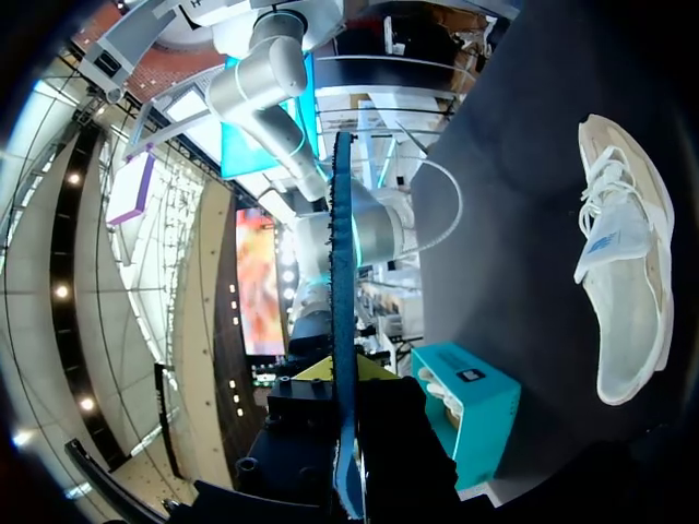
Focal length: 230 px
Estimate depth: point (160, 207). I need it in m. Digits only.
3.56
How far does point (322, 297) sit from point (259, 263) (m)? Digits only.
6.28
what depth is point (322, 297) at
I need it in m. Digits only.
0.32
How far back from the lens is point (334, 396) (m)? Digits only.
0.07
Is point (259, 263) in excess of 3 m from the lens? Answer yes or no.
Yes.
depth of point (157, 254)
I need it in m. Digits only.
3.64
In this picture, how far from the camera is point (280, 206) (m)? Digits only.
5.59
